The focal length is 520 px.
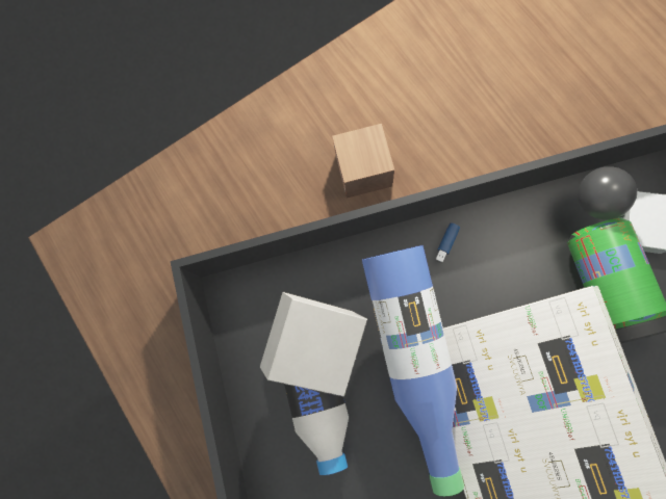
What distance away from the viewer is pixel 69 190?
1377 millimetres

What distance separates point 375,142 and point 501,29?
0.804 feet

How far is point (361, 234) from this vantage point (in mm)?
621

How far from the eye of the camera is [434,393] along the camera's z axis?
472mm

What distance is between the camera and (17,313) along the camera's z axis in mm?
1318

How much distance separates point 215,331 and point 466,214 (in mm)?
324

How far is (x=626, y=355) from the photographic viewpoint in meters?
0.572

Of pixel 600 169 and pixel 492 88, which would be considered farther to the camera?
pixel 492 88

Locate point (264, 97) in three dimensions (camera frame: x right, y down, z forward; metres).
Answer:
(-0.087, -0.195, 0.670)

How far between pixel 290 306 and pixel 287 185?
0.693 feet

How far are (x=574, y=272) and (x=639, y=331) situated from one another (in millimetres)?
99

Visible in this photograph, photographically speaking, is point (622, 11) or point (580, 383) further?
point (622, 11)

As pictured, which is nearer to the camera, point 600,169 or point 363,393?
point 600,169

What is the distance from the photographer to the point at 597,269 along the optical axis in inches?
21.20

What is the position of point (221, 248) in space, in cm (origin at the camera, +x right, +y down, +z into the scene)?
(-11.9, -0.1, 55.5)

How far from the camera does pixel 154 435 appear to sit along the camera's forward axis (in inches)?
23.37

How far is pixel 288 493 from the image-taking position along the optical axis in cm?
56.8
